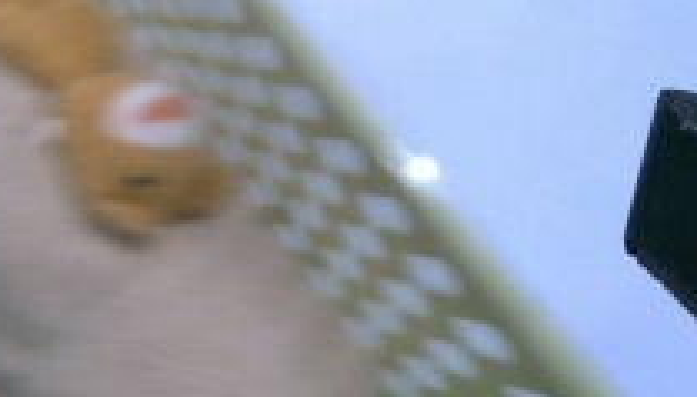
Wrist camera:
farther target (the spot at pixel column 441, row 151, the spot at pixel column 431, row 355):
the spot at pixel column 441, row 151
sensor-to-beige sock near column 111, row 281 distance:
173 millimetres
closest to lens, the spot at pixel column 405, row 5 or the spot at pixel column 425, row 328:
the spot at pixel column 425, row 328
lens-to-spot at pixel column 55, row 35 distance:
193 millimetres
camera-to-spot at pixel column 18, row 368 distance:
163 millimetres
depth at the spot at pixel column 38, row 101:
183 millimetres
